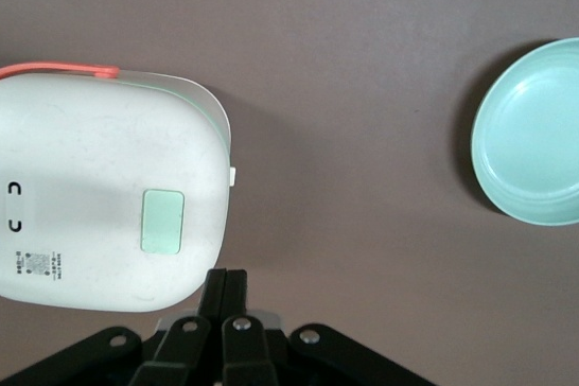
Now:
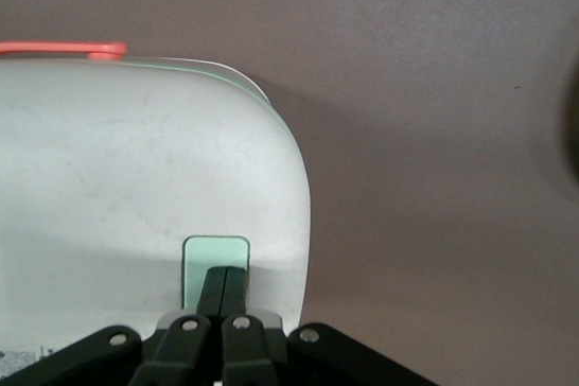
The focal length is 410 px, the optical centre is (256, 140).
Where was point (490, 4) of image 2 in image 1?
[397, 47]
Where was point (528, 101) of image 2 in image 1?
[425, 122]
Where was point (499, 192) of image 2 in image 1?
[403, 190]
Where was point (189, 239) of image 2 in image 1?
[147, 190]
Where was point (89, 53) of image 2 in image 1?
[95, 73]
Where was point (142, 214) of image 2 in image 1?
[120, 173]
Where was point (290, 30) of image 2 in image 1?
[245, 56]
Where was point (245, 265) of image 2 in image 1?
[181, 210]
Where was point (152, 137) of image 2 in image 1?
[129, 127]
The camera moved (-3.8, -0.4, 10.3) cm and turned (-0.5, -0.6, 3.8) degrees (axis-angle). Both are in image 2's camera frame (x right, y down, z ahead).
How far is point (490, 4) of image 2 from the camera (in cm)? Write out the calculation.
Match in image 1: (397, 47)
Lens distortion: small
With the camera's turn undone = (397, 47) rotated by (0.5, 0.6, -3.8) degrees = (395, 34)
Shift in x = 395 − 490 = -95 px
Pixels from centre = 395 − 256 = 139 px
Depth = (focal length × move right − pixels from centre × move ahead) ÷ shift = (410 × (-3.8) − 139 × 10.3) ÷ (-95) = (-1558 − 1431.7) ÷ (-95) = -2989.7 ÷ (-95) = 31.5 cm
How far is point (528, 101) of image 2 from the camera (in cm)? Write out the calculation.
Match in image 1: (425, 122)
Lens distortion: small
With the camera's turn undone = (425, 122) rotated by (0.5, 0.6, -3.8) degrees = (428, 107)
Shift in x = 428 − 528 = -100 px
Pixels from centre = 428 − 256 = 172 px
Depth = (focal length × move right − pixels from centre × move ahead) ÷ shift = (410 × (-3.8) − 172 × 10.3) ÷ (-100) = (-1558 − 1771.6) ÷ (-100) = -3329.6 ÷ (-100) = 33.3 cm
